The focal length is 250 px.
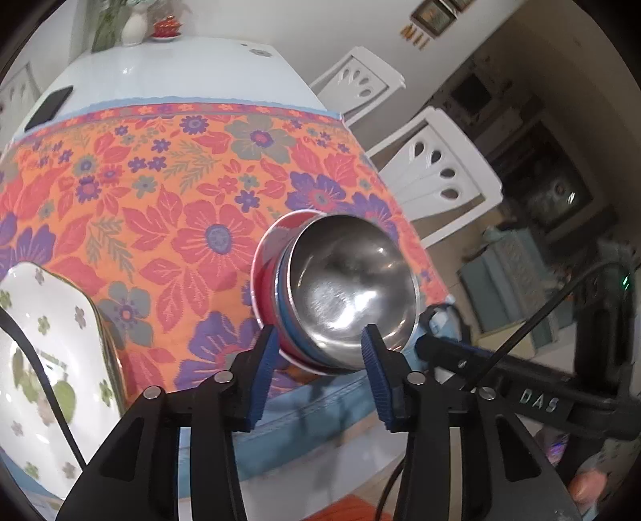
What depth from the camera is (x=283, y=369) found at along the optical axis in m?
0.219

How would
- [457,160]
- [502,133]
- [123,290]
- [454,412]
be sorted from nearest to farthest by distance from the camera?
[454,412], [123,290], [457,160], [502,133]

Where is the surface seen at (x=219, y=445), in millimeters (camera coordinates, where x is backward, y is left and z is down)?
(-49, 26, 47)

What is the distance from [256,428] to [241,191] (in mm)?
268

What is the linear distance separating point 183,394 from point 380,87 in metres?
0.912

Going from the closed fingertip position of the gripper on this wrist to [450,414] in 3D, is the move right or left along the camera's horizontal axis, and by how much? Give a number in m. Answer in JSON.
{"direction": "right", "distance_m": 0.044}

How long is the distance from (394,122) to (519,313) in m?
1.684

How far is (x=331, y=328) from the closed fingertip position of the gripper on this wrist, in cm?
5.2

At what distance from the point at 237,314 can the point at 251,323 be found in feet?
0.053

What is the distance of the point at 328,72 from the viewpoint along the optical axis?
0.794m

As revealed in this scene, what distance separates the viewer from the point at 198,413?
5.8 cm

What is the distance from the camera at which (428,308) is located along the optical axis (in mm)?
342

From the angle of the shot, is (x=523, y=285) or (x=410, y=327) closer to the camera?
(x=410, y=327)

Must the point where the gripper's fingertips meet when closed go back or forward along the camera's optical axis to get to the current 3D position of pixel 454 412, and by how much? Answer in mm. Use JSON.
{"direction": "back", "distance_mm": 68}

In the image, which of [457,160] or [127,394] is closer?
[127,394]

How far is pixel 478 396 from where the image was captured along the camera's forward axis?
0.207ft

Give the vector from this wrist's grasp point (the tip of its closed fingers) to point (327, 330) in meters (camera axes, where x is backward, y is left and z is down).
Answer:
(-0.047, -0.008, 0.012)

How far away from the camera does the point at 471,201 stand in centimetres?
57.1

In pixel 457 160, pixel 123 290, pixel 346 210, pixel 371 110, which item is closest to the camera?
pixel 123 290

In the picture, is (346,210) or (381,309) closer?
(381,309)

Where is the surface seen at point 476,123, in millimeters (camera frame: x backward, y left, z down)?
(-3606, -3240, -2934)

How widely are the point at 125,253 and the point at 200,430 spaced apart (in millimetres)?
220

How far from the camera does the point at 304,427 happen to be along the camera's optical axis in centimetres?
20.3

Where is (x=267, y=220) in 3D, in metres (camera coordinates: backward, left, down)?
(-0.290, 0.060, -0.057)

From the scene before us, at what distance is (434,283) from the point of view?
38.2 centimetres

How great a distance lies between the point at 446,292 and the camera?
388mm

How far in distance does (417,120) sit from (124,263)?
31.64 inches
